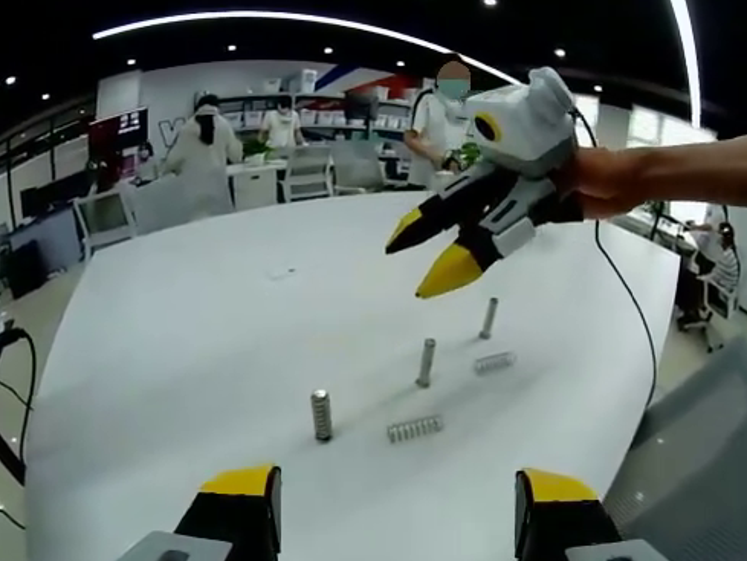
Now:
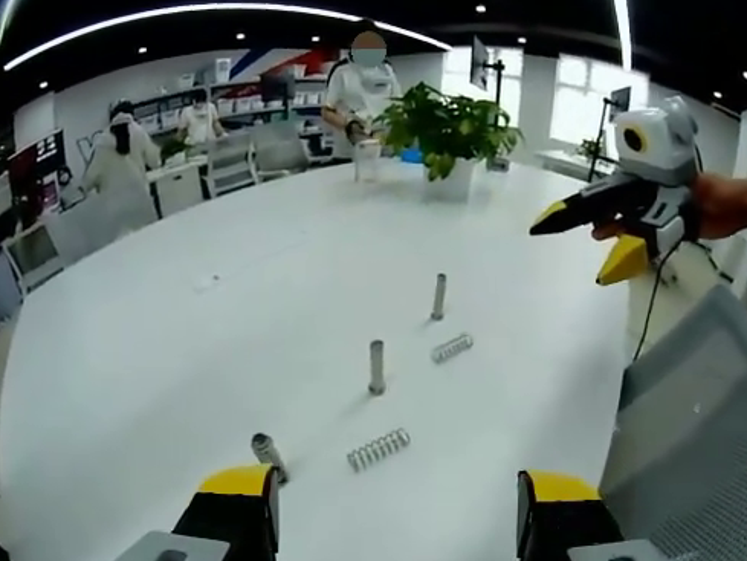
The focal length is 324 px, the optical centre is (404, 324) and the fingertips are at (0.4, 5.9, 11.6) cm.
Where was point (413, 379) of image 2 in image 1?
[455, 381]
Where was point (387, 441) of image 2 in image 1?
[423, 423]
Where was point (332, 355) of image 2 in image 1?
[387, 349]
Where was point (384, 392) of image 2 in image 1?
[429, 386]
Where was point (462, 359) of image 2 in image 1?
[501, 374]
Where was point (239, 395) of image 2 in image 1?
[291, 372]
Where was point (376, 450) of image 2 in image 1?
[413, 428]
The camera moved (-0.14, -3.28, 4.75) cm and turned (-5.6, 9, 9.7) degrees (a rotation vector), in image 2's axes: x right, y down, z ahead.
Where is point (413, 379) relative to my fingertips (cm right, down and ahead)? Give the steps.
In image 1: (455, 381)
Lens distortion: small
With the camera's turn undone = (455, 381) rotated by (5.6, -9, -9.7) degrees = (410, 343)
Parallax in y = 343 - 379 = -36 px
Pixels from centre = 343 - 324 = 19 px
Depth = (focal length · move down - pixels from centre · move ahead) / parallax = (324 · (-3.28) - 19 · 4.75) / (-36) = (-1062.72 - 90.25) / (-36) = -1152.97 / (-36) = 32.0 cm
Right of the camera = (x - centre x) · depth / focal length = (413 - 404) · 32.0 / 324 = 0.9 cm
Down from the camera = (y - centre y) · depth / focal length = (379 - 324) · 32.0 / 324 = 5.4 cm
From the fingertips = (right, down, depth) - fingertips = (0.9, 5.4, 32.0) - (0.4, 5.9, 11.6) = (0.5, -0.5, 20.4) cm
Between the fingers? no
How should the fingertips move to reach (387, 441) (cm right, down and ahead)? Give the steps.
In image 1: (423, 423)
Lens distortion: small
With the camera's turn undone = (423, 423) rotated by (5.6, -9, -9.7) degrees = (386, 389)
Parallax in y = 389 - 441 = -52 px
Pixels from centre = 389 - 324 = 65 px
Depth = (focal length · move down - pixels from centre · move ahead) / parallax = (324 · (-3.28) - 65 · 4.75) / (-52) = (-1062.72 - 308.75) / (-52) = -1371.47 / (-52) = 26.4 cm
Right of the camera ≈ -1.5 cm
Down from the camera ≈ 9.9 cm
From the fingertips = (right, down, depth) - fingertips = (-1.5, 9.9, 26.4) - (0.4, 5.9, 11.6) = (-1.9, 4.0, 14.8) cm
Between the fingers? no
